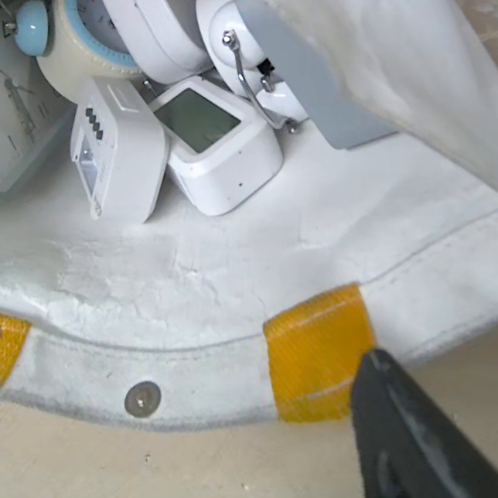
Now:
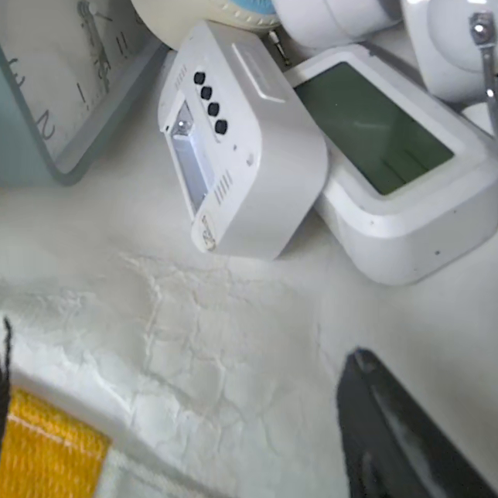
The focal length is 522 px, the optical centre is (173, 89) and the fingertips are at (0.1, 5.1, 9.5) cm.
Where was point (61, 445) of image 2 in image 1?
out of view
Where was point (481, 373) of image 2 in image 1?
[269, 248]
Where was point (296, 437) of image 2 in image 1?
[155, 308]
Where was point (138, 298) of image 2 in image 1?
[54, 258]
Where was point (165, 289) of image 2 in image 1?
[75, 252]
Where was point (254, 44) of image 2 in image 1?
[125, 85]
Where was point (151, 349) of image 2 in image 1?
[61, 280]
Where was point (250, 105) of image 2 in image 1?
[113, 114]
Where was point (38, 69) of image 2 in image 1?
out of view
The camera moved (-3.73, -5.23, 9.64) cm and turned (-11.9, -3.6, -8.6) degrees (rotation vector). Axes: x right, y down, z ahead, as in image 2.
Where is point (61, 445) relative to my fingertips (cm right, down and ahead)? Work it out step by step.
Match in image 1: out of view, so can't triangulate
Depth by eye ≈ 14.2 cm
Right of the camera ≈ -3.0 cm
Down from the camera ≈ 9.0 cm
From the fingertips = (right, down, depth) - fingertips = (-3.0, 9.0, 14.2) - (0.1, 5.1, 9.5) = (-3.1, 3.9, 4.7) cm
Is that point where the fingertips would close? no
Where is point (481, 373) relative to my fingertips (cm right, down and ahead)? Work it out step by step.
Match in image 1: (269, 248)
Lens distortion: small
With the camera's turn undone = (269, 248) rotated by (11.9, 3.6, 8.6) degrees = (282, 151)
Disparity in y = 151 - 373 = -222 px
Pixels from centre = 151 - 89 = 62 px
Depth = (focal length · move down - pixels from centre · move ahead) / disparity = (522 · (-5.23) - 62 · 9.64) / (-222) = (-2730.06 - 597.68) / (-222) = -3327.74 / (-222) = 15.0 cm
Right of the camera ≈ 8.9 cm
Down from the camera ≈ 7.6 cm
From the fingertips = (right, down, depth) - fingertips = (8.9, 7.6, 15.0) - (0.1, 5.1, 9.5) = (8.8, 2.5, 5.5) cm
Is that point where the fingertips would close? no
